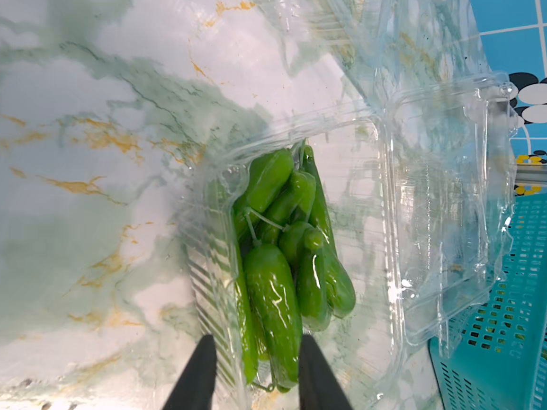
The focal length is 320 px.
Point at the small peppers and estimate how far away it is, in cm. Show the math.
Position in the image: (277, 260)
Edge pixels: (261, 245), (292, 387)
Span in pixels = √((292 - 261)² + (387 - 245)²) = 145 px
Real span ≈ 7.0 cm
Distance = focal length × real span / span in pixels = 320 × 7.0 / 145 = 15.4 cm
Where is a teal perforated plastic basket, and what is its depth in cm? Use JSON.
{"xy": [519, 387], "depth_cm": 30.3}
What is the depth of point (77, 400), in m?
0.135
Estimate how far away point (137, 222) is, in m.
0.149
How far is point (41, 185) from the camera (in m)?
0.124
